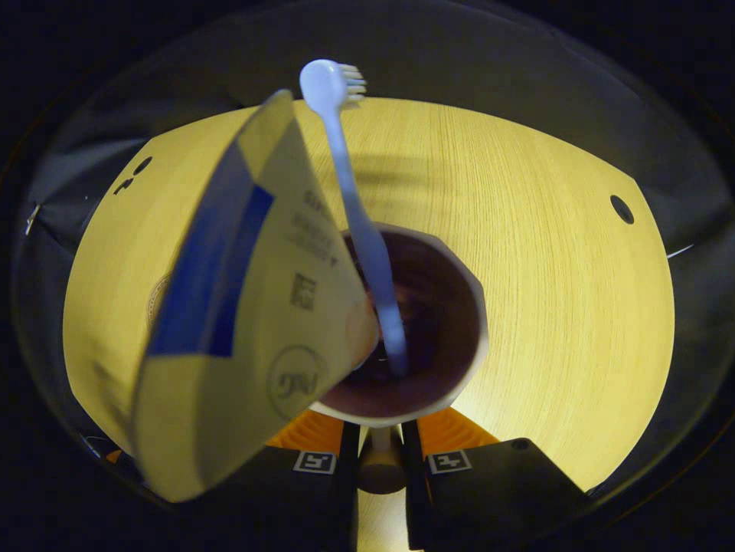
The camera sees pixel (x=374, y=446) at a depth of 7cm.
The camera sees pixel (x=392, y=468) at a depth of 6cm.
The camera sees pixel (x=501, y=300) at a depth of 18cm.
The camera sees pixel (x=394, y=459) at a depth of 7cm.
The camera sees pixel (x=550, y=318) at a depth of 17cm.
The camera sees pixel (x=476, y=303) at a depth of 8cm.
